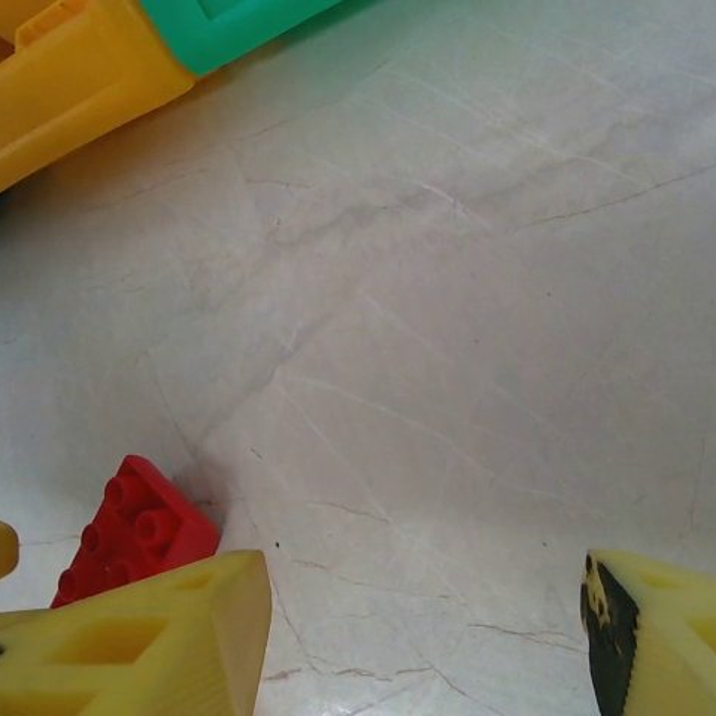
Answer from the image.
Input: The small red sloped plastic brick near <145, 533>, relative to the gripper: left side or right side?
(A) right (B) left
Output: B
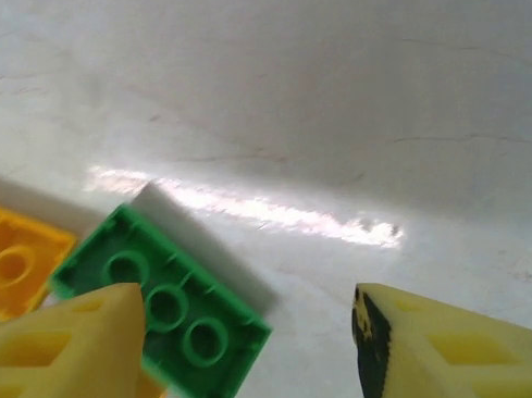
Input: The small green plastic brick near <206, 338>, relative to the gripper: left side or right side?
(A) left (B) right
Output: A
